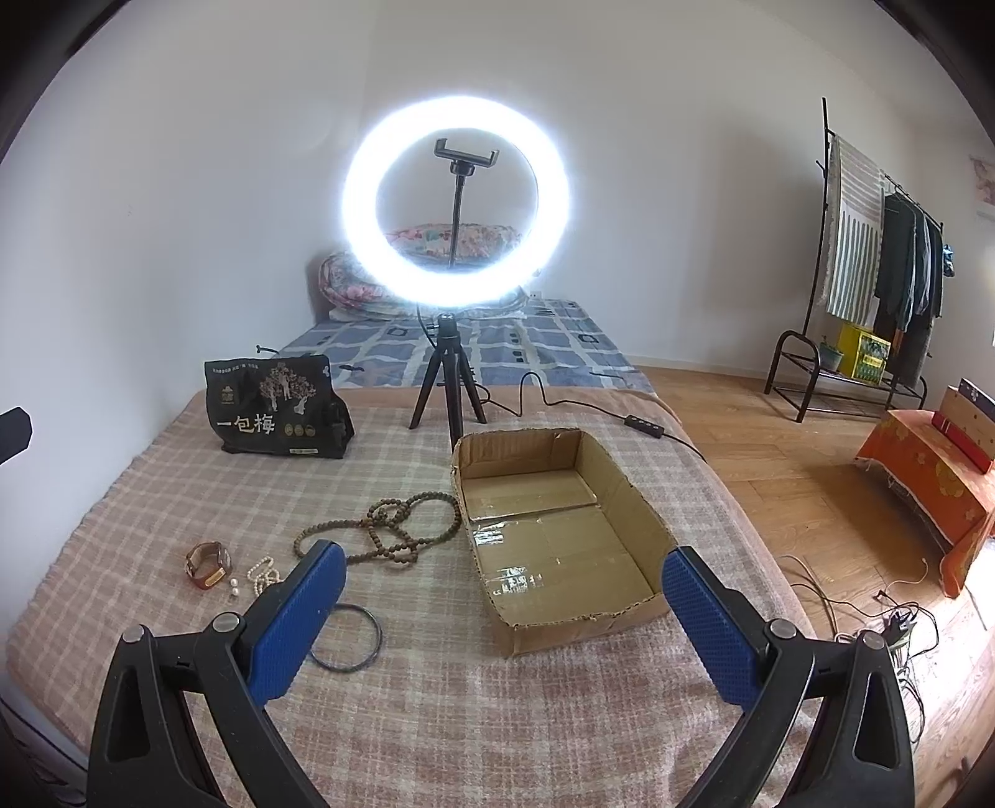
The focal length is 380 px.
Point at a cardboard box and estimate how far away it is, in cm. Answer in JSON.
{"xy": [568, 542], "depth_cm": 39.0}
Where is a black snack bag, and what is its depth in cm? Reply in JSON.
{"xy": [264, 405], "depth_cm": 48.5}
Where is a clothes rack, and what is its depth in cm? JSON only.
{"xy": [803, 337], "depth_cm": 135.8}
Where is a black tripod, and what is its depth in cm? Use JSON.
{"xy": [447, 355], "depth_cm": 50.0}
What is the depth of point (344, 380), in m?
0.771
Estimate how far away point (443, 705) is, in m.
0.237
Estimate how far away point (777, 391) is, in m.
1.653
